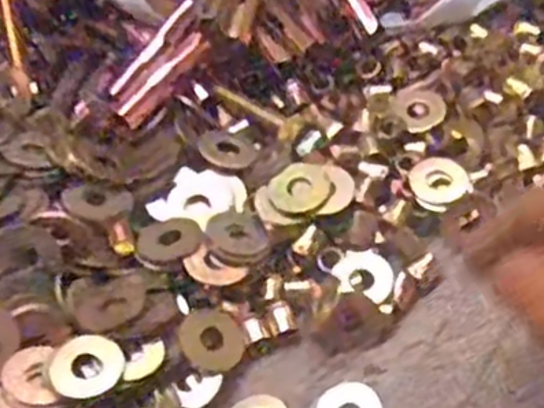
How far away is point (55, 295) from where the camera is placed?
0.279 metres

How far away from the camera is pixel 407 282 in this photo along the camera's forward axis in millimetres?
287

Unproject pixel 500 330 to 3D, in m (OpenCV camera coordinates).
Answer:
(0.074, 0.041, 0.275)

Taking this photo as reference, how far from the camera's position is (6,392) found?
259 millimetres

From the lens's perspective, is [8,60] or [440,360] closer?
[440,360]

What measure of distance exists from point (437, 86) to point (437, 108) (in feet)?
0.037

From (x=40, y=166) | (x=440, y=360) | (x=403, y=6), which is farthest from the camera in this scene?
(x=403, y=6)

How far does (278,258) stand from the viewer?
29.9cm

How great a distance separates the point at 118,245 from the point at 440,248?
10.6 centimetres

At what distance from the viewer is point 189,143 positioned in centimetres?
31.6

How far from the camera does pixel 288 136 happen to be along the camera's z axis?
317mm

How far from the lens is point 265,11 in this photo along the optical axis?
1.104 ft

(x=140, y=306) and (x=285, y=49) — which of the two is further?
(x=285, y=49)

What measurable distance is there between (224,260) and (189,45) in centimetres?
8.8

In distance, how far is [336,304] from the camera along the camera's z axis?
0.288 metres

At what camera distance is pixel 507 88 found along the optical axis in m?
0.318

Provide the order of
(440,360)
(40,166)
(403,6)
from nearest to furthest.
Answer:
(440,360) → (40,166) → (403,6)

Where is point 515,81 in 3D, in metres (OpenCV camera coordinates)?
(0.091, -0.046, 0.318)

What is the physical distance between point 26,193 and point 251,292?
0.079 meters

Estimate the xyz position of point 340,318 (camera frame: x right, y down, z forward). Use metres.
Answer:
(0.023, 0.038, 0.287)

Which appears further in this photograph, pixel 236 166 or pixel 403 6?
pixel 403 6

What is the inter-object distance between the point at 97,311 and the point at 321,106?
111 millimetres

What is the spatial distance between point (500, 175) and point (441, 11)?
7.9cm
